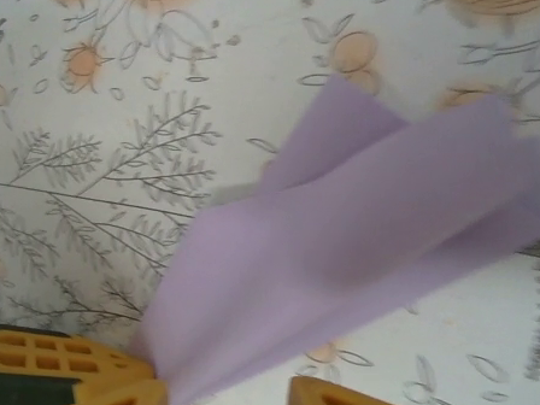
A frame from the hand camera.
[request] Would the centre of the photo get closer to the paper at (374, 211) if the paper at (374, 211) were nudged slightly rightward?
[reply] no
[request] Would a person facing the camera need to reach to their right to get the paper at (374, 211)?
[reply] no
